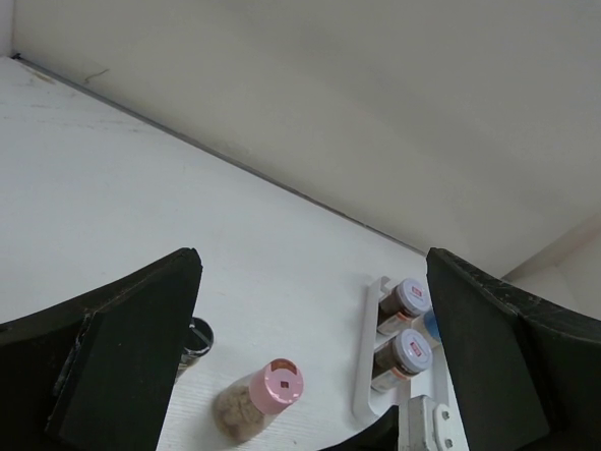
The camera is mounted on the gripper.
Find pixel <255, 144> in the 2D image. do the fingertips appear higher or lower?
Lower
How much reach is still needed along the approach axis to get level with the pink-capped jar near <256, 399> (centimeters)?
2
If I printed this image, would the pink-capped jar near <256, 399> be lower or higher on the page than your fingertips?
Lower
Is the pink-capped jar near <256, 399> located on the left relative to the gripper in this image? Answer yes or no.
Yes
